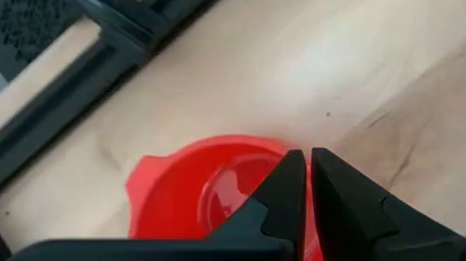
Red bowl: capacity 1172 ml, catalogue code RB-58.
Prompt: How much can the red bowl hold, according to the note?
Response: 1172 ml

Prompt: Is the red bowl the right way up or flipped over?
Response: right way up

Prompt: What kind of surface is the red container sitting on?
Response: a pale wooden surface

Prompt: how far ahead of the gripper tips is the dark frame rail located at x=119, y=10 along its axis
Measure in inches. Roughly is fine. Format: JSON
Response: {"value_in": 3}

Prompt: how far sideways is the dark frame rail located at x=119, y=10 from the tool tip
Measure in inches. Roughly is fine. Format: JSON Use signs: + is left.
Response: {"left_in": 3}

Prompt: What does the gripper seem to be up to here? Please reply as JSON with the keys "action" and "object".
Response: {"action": "reaching over or towards", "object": "red bowl"}

